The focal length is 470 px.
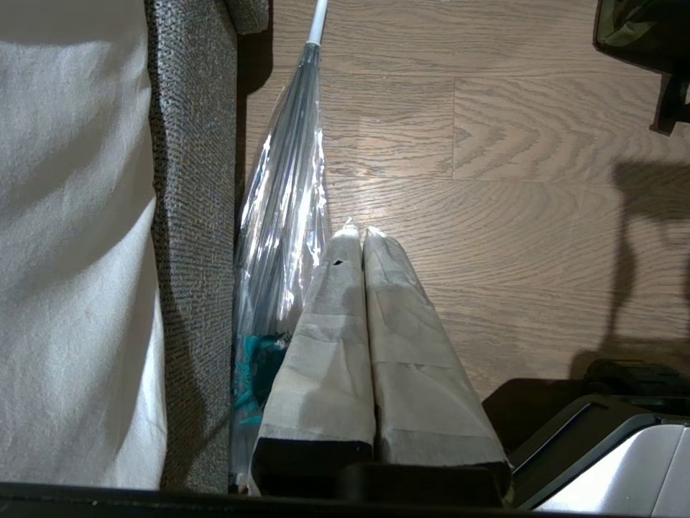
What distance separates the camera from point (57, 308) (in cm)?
17.5

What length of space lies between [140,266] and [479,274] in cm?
45.5

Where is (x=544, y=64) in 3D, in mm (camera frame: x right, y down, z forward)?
(248, -243, 603)

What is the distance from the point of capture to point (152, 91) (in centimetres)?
26.5

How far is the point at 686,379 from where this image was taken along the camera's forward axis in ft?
1.979

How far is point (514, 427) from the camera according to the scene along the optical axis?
1.974ft

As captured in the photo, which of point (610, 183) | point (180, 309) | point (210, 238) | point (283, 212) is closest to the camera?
point (180, 309)

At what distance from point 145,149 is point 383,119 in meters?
0.398

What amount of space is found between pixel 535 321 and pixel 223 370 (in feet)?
1.282

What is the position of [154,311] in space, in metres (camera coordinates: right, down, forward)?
(-0.104, 0.028, 0.248)

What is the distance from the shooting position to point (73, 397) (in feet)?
0.583

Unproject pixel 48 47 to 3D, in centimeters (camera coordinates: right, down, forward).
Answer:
(-10.7, -7.7, 16.3)

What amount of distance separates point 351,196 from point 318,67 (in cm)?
16.3

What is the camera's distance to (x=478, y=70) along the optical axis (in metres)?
0.601

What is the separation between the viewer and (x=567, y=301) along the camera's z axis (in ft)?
1.967

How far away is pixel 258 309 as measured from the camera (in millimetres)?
505

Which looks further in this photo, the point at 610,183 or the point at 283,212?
the point at 610,183

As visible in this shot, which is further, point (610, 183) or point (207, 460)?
point (610, 183)

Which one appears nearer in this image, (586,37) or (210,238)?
(210,238)

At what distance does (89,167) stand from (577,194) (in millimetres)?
574

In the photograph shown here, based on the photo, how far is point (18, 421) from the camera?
0.150 meters

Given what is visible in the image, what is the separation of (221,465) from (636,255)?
0.544 meters

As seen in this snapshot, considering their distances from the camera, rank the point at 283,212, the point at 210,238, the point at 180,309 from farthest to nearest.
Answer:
1. the point at 283,212
2. the point at 210,238
3. the point at 180,309
